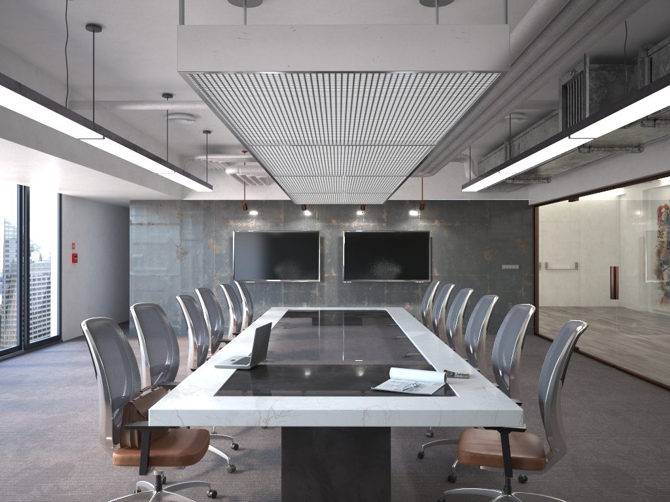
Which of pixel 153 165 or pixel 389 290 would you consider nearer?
pixel 153 165

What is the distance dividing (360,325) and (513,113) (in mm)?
3474

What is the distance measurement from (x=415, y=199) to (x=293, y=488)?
26.6 feet

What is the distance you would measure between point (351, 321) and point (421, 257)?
4314 mm

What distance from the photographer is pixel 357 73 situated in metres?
2.42

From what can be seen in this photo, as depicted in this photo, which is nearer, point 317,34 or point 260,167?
point 317,34

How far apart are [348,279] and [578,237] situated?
13.2 feet

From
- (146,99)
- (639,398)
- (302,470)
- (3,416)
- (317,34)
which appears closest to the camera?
(317,34)

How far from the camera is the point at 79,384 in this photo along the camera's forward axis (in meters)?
6.82

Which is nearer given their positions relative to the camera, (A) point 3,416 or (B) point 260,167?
(A) point 3,416

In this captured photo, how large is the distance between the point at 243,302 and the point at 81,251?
4.63 metres

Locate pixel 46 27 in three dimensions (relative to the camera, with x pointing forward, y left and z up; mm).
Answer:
(4636, 2303, 1790)

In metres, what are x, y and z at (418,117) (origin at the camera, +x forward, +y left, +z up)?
(3.29, -0.47, 0.76)

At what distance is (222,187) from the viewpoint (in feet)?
35.8

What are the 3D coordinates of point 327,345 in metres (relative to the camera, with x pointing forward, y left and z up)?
(4.99, 0.06, -0.81)

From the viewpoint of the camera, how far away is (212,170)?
1091 cm

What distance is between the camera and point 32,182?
816 cm

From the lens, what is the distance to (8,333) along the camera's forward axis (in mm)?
8580

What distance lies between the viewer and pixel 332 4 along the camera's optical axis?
421cm

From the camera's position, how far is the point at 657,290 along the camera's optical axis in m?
6.71

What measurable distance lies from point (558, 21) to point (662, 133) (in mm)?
2961

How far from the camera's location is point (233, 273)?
1078cm

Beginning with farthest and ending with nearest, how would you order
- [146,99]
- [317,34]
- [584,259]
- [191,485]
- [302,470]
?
[584,259], [146,99], [191,485], [302,470], [317,34]
